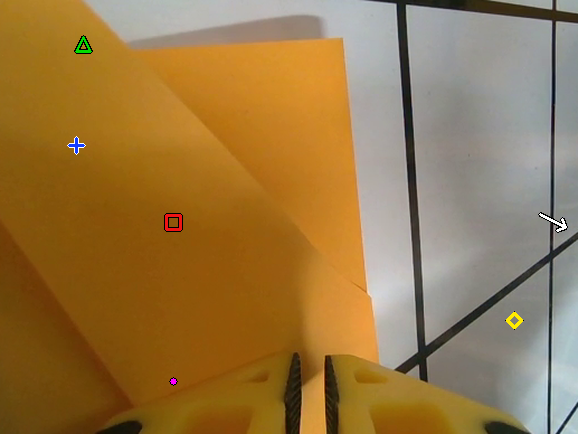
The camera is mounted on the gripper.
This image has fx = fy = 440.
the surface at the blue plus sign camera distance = 6 cm.
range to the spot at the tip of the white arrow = 20 cm.
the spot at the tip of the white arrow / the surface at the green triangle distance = 21 cm.
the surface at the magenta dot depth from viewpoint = 8 cm.
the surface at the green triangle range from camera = 6 cm.
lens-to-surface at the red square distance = 7 cm.
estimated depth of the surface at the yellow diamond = 17 cm.
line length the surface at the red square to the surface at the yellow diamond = 15 cm.
